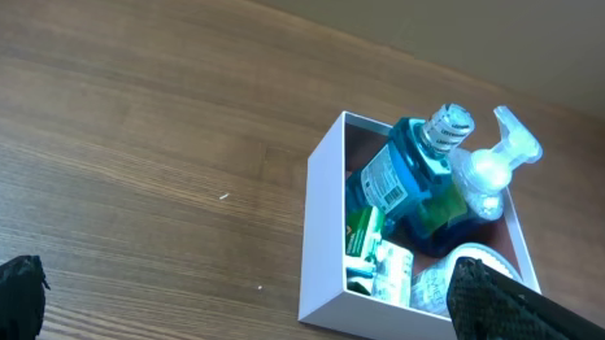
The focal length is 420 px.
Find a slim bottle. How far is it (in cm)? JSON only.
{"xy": [405, 177], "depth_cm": 38.7}
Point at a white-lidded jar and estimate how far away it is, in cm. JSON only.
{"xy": [431, 282], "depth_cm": 38.2}
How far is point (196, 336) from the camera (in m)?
0.351
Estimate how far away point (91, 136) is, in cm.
43.8
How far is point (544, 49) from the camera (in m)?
0.672
